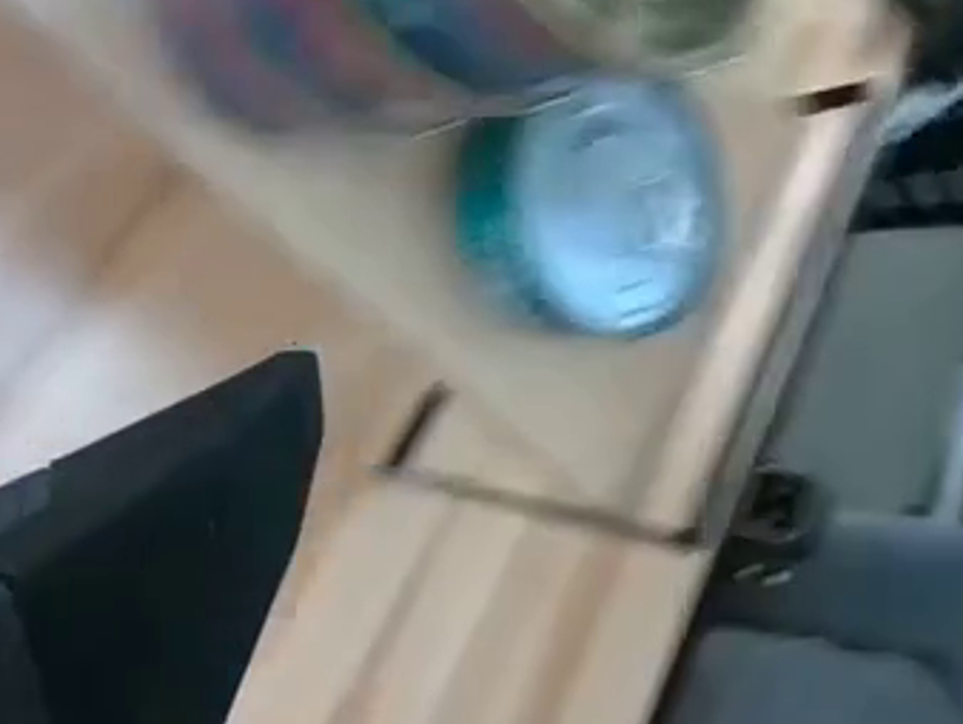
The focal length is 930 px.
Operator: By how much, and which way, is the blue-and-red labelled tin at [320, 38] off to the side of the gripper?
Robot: 5.9 centimeters to the left to line up with the blue-and-red labelled tin at [320, 38].
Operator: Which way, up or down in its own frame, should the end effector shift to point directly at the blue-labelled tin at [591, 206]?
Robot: In the gripper frame, pointing straight at the blue-labelled tin at [591, 206] requires the gripper to move down.
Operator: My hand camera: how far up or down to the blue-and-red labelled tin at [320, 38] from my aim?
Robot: Just 3.0 centimeters up.
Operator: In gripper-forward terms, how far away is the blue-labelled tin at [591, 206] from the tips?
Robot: 14.0 centimeters from the fingertips.
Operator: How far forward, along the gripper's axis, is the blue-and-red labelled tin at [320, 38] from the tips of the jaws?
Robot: That'd be 7.9 centimeters.
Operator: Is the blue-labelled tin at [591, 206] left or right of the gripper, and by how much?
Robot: Best guess: 0.7 centimeters to the left.
